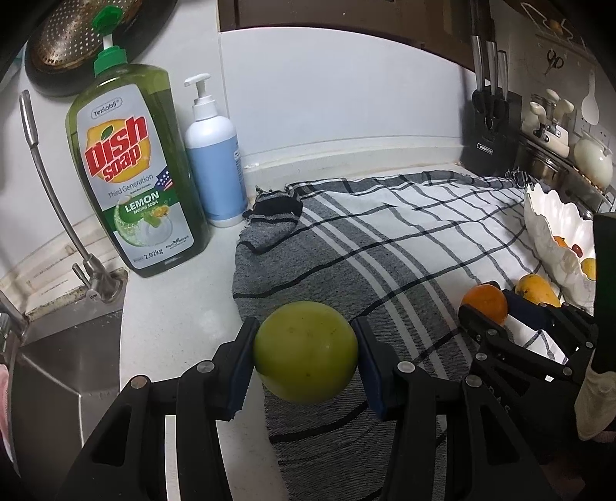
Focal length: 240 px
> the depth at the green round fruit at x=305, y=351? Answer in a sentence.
The depth is 8.2 centimeters.
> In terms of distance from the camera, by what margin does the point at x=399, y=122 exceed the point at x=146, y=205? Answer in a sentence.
The point at x=399, y=122 is farther by 17.7 centimeters.
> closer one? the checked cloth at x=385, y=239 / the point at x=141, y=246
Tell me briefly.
Going with the point at x=141, y=246.
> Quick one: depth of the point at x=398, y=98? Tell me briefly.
Around 32.2 centimeters.
